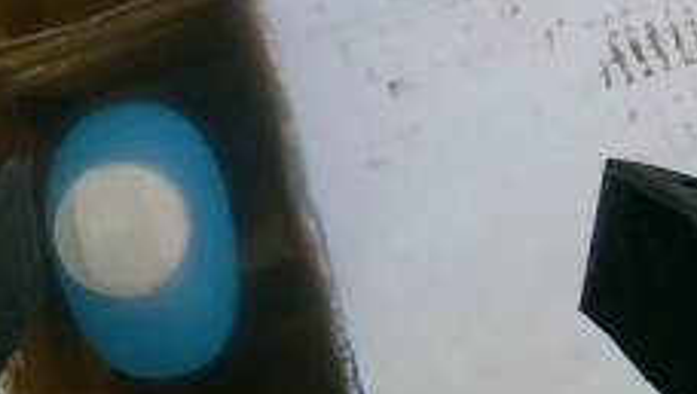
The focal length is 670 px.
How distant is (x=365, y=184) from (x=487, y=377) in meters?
0.124

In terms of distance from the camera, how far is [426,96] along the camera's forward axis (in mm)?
367

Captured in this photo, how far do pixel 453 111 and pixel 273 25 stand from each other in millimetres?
108

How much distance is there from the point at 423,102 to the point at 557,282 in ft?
0.402

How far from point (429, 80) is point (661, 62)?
130mm

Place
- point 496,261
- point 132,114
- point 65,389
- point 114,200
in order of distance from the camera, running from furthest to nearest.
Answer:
point 496,261 → point 65,389 → point 132,114 → point 114,200

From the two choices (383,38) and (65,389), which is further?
(383,38)

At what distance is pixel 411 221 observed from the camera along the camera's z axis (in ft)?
1.211

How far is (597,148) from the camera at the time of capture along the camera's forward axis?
38.5cm

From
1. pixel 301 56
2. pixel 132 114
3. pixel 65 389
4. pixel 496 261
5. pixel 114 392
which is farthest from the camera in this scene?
pixel 496 261

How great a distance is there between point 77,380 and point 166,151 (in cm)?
11.3

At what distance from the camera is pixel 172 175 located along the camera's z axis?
0.539 feet

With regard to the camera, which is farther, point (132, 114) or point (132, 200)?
point (132, 114)

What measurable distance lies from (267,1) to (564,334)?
24.2 cm

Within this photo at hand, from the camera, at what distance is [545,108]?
14.92 inches

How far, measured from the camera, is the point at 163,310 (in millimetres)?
174

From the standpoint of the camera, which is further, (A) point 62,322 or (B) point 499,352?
(B) point 499,352

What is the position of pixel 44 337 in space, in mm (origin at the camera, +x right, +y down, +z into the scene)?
(-103, 48, 215)

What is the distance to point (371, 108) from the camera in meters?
0.362

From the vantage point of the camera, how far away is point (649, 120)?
0.389 m

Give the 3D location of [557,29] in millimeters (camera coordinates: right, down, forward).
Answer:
(112, -93, 377)

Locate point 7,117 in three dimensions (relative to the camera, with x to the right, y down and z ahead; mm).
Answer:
(-126, -29, 227)

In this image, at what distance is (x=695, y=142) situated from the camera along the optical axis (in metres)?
0.395
